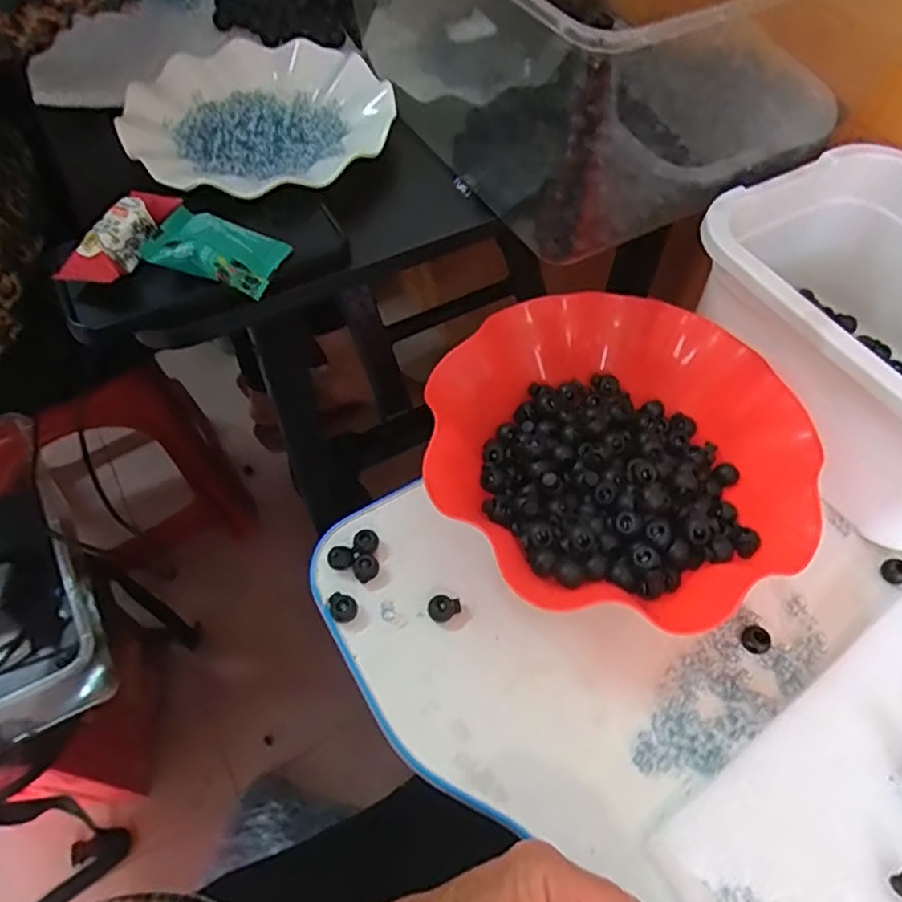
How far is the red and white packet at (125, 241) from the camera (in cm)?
36.6
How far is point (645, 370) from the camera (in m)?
0.369
